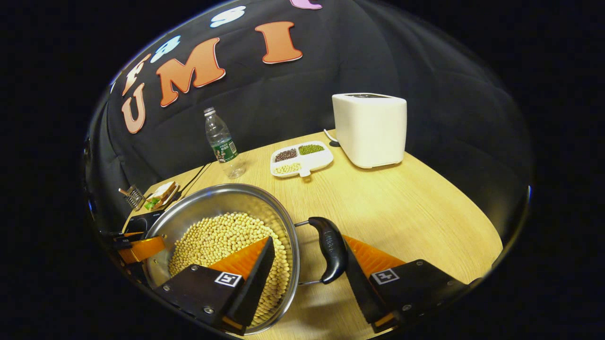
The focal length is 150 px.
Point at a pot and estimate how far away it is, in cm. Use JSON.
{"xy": [229, 197], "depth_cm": 23.1}
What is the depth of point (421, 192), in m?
0.21
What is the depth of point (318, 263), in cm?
16.1
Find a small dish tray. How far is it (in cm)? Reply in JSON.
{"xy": [314, 161], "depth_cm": 37.0}
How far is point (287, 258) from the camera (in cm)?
15.5
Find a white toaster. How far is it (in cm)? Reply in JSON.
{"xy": [370, 114], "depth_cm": 23.1}
